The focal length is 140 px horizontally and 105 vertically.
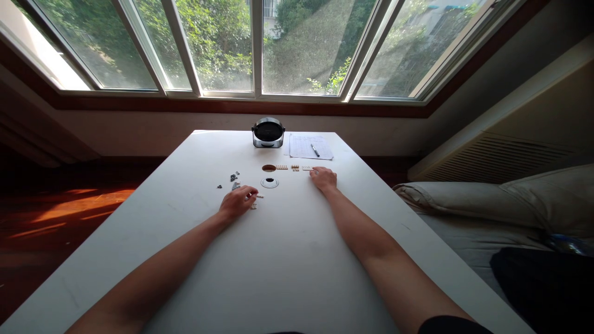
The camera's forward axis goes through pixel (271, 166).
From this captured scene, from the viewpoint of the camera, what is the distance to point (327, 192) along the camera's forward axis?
18.50 inches

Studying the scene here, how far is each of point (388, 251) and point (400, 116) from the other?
6.330ft

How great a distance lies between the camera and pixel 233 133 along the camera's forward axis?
37.56 inches

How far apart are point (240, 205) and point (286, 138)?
0.607 metres

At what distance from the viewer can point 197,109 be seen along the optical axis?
4.611ft

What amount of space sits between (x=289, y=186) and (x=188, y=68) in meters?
1.249

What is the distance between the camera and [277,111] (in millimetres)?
1494

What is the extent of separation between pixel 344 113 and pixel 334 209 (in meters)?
1.484

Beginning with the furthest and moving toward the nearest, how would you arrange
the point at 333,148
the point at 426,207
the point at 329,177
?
the point at 426,207, the point at 333,148, the point at 329,177

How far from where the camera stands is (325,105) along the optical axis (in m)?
1.306

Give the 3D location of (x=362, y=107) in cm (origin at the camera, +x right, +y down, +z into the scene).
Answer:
(85.2, -72.5, 135.0)

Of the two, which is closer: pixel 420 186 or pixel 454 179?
pixel 420 186

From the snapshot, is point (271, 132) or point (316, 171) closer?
point (316, 171)

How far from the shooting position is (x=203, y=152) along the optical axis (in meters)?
0.718

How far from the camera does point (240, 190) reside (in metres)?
0.420

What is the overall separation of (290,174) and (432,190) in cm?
97.3

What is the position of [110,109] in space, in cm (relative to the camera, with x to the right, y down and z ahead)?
(-154.0, -72.6, 138.5)

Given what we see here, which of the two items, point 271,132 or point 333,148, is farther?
point 333,148

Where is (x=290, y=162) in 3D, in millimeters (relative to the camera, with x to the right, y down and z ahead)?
(87, -22, 657)

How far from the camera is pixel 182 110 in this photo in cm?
143.5

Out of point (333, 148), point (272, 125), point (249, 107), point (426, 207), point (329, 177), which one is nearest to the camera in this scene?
point (329, 177)

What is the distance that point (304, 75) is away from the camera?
1.056m

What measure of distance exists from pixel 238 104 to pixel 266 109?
0.281m
